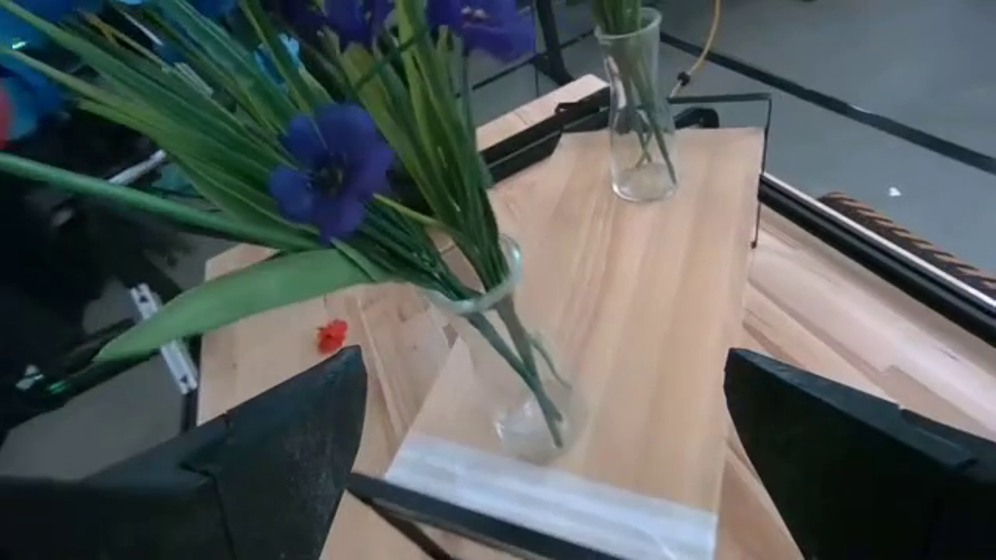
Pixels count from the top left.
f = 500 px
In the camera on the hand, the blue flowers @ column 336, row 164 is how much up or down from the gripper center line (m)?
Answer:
Up by 0.038 metres.
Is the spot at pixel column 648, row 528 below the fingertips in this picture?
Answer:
Yes.
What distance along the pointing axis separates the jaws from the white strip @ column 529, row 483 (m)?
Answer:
0.139 metres.
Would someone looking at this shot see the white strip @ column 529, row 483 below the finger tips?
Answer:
Yes.
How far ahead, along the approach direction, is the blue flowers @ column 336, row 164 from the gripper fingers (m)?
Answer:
0.039 metres.
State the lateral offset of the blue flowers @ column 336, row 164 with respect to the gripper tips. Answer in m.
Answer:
Left by 0.056 metres.
